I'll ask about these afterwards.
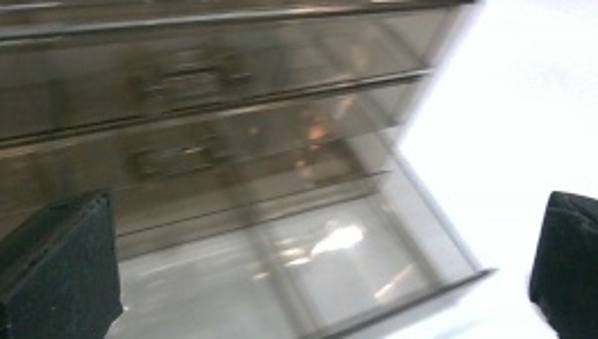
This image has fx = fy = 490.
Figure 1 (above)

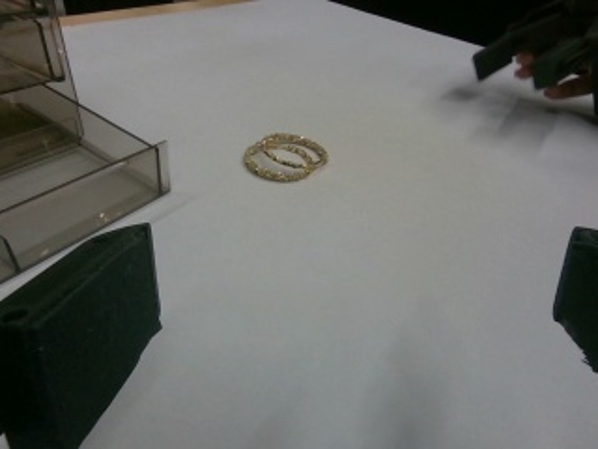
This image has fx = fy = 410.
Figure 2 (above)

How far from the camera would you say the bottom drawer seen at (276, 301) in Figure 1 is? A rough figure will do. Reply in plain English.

Roughly 199 mm from the viewpoint.

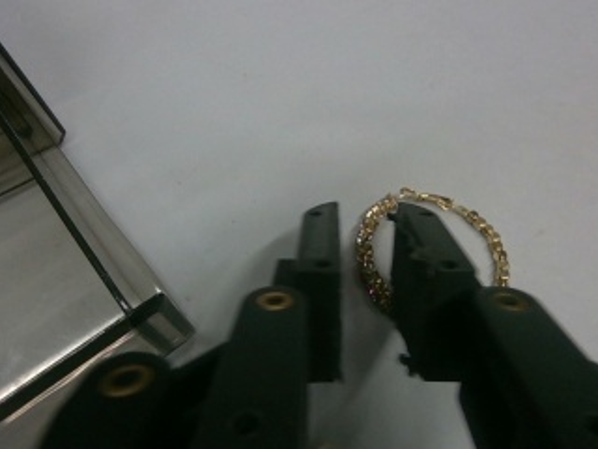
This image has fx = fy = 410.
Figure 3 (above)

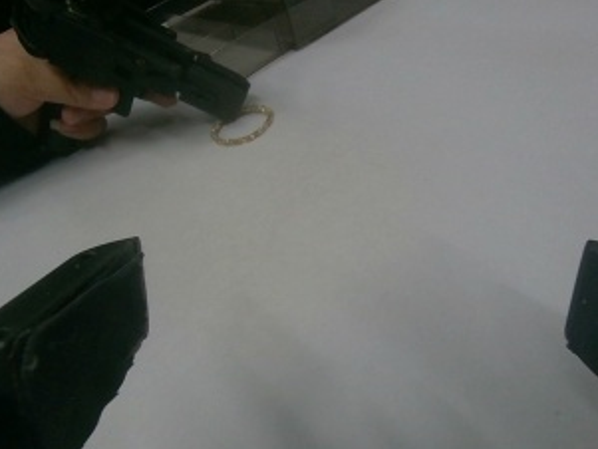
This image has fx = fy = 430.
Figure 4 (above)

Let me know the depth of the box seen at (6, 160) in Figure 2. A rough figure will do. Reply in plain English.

Somewhere near 221 mm.

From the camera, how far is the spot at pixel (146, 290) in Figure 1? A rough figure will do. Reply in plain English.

It's roughly 186 mm from the lens.

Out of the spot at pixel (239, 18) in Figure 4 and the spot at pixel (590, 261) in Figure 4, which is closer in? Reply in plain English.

The spot at pixel (590, 261) in Figure 4 is closest.

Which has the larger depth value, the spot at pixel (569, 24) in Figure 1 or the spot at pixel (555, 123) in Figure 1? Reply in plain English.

That's the spot at pixel (569, 24) in Figure 1.

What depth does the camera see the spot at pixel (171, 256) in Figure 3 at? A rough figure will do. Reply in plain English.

Depth: 112 mm.

